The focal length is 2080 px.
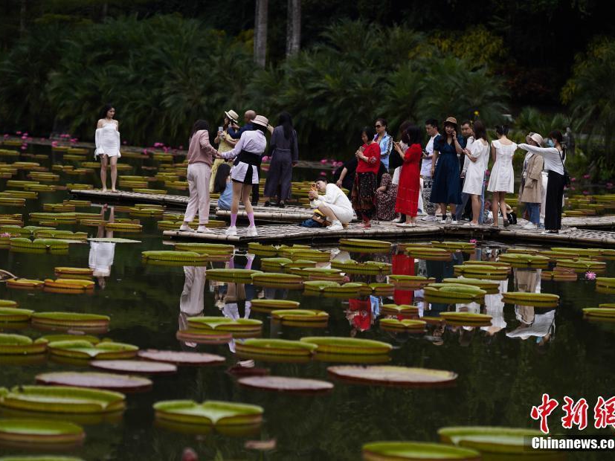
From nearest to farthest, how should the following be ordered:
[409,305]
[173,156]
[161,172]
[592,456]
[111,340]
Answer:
[592,456]
[111,340]
[409,305]
[161,172]
[173,156]

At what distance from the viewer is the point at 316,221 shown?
29523 millimetres

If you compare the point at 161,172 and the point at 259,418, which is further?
the point at 161,172

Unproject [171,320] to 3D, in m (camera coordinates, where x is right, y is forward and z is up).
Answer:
(-1.09, 16.72, -0.73)

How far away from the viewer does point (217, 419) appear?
37.7 ft

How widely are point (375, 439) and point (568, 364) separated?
3942mm

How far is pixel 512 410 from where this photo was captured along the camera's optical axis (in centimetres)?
1309

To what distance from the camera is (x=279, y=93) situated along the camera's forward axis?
6343 centimetres

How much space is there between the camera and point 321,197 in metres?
29.3

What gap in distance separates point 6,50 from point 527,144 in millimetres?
51309

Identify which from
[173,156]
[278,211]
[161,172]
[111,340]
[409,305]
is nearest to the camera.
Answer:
[111,340]

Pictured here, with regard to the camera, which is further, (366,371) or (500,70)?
(500,70)

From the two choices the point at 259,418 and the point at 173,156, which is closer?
the point at 259,418

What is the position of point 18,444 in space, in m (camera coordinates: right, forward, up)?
(-1.47, 10.60, -1.09)

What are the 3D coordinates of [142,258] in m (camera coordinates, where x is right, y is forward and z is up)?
(-1.84, 23.20, -0.31)

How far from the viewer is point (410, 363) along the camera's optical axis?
14.8 metres

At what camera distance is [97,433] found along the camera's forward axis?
11.3 m

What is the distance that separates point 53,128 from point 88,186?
36.2m

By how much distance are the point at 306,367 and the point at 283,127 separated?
67.4 feet

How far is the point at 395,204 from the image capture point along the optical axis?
103ft

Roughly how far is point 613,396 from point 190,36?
56845 millimetres

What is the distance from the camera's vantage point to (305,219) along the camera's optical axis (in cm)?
3169

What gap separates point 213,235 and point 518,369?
12.1m
